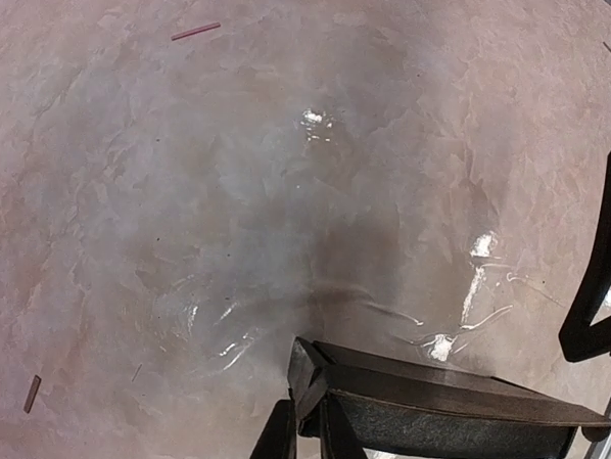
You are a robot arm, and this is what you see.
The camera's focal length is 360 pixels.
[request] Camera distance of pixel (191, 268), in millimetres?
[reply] I'd estimate 193 mm.
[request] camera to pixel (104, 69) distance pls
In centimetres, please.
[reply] It's roughly 21.0 cm from the lens.
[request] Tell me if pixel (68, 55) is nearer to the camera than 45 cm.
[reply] yes
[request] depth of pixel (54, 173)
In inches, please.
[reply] Roughly 7.7 in from the viewpoint.
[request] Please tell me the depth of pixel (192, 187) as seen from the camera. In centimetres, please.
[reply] About 20.1 cm from the camera.
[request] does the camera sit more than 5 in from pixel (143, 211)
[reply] yes
